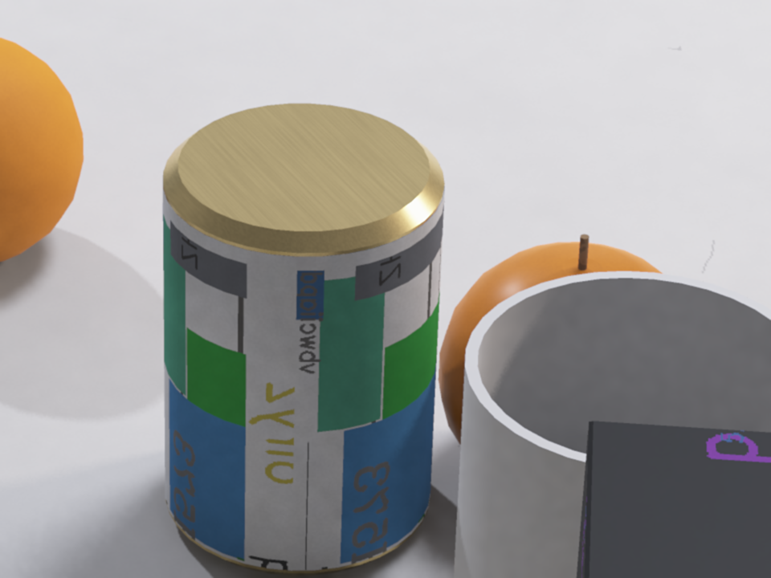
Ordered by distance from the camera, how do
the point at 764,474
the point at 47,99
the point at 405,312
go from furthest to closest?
1. the point at 47,99
2. the point at 405,312
3. the point at 764,474

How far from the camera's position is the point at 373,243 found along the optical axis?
2.667 ft

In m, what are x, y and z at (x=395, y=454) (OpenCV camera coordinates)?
(0.003, 0.044, 0.856)

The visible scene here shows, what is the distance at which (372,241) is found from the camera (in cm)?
81.3

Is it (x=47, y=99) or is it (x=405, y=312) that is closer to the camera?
(x=405, y=312)

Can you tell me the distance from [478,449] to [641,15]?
41.9 cm

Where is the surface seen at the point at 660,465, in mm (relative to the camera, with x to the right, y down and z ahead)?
(49, 31, 568)

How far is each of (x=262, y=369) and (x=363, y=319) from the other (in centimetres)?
3.0

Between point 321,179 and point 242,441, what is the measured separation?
0.239ft

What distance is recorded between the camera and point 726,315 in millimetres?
797

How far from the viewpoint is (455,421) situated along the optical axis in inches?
34.66

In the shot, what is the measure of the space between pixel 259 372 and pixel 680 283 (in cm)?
11.3

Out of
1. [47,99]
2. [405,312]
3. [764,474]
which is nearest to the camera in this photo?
[764,474]

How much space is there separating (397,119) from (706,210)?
114 mm

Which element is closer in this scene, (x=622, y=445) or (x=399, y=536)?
(x=622, y=445)

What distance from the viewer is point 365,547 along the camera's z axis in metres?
0.865

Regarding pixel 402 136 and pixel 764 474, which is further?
pixel 402 136

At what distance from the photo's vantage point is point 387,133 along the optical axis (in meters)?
0.853

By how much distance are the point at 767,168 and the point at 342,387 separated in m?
0.274

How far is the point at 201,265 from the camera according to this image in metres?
0.822

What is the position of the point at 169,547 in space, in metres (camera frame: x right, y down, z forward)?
(-0.059, 0.071, 0.878)

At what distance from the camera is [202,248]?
2.688 ft

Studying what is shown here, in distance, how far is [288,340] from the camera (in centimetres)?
82.3
